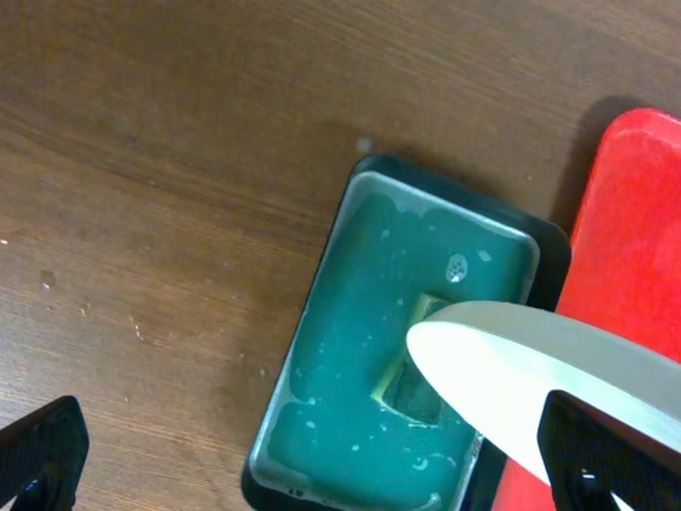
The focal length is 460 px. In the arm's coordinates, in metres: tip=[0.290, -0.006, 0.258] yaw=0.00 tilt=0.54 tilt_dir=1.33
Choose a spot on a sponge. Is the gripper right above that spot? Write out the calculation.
Sponge: pixel (413, 386)
Spot straight below the gripper: (265, 321)
Offset right in the image ≈ 0.117 m
Offset up in the image ≈ -0.050 m
Image right, in the arm's axes = (cos(yaw), sin(yaw)) = (cos(0.00), sin(0.00)) = (1.000, 0.000)
Image up, in the arm's axes = (-sin(yaw), cos(yaw)) = (0.000, 1.000)
Move = offset right × image right + offset up × image up = 0.117 × (1.000, 0.000) + (-0.050) × (0.000, 1.000) = (0.117, -0.050) m
Goal = tip + move = (0.290, -0.006) + (0.117, -0.050) = (0.407, -0.056) m
Distance to move = √(0.117² + (-0.050)²) = 0.127 m
Lined up (within 0.02 m)? 0.127 ≥ 0.02, so no
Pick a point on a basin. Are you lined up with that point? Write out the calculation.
Basin: pixel (329, 356)
Spot straight below the gripper: (265, 321)
Offset right in the image ≈ 0.050 m
Offset up in the image ≈ -0.027 m
Image right, in the arm's axes = (cos(yaw), sin(yaw)) = (cos(0.00), sin(0.00)) = (1.000, 0.000)
Image up, in the arm's axes = (-sin(yaw), cos(yaw)) = (0.000, 1.000)
Move = offset right × image right + offset up × image up = 0.050 × (1.000, 0.000) + (-0.027) × (0.000, 1.000) = (0.050, -0.027) m
Goal = tip + move = (0.290, -0.006) + (0.050, -0.027) = (0.340, -0.033) m
Distance to move = √(0.050² + (-0.027)²) = 0.057 m
Lined up (within 0.02 m)? 0.057 ≥ 0.02, so no
